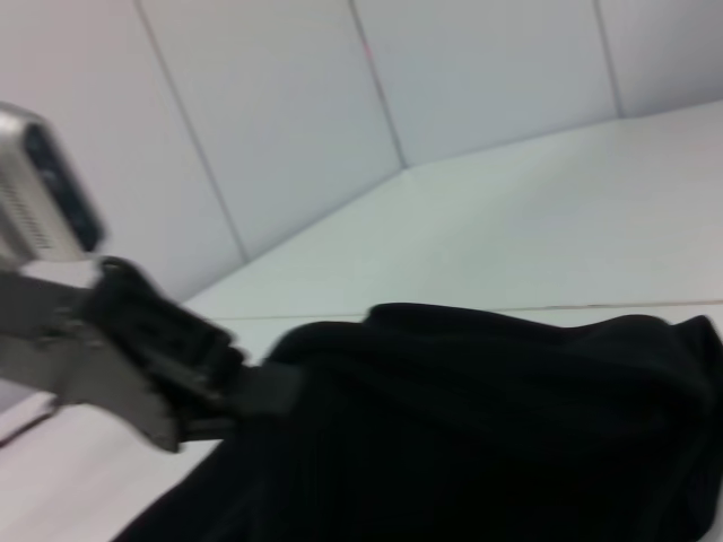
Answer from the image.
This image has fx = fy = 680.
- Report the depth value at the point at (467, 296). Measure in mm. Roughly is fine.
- Approx. 566 mm
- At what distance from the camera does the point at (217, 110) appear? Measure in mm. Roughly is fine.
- Approx. 979 mm
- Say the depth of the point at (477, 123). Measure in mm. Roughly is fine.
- Approx. 1119 mm
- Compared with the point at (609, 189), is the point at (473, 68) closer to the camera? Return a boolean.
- False
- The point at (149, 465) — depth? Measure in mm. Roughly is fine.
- Approx. 486 mm
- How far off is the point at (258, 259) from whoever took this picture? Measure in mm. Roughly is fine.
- Approx. 999 mm
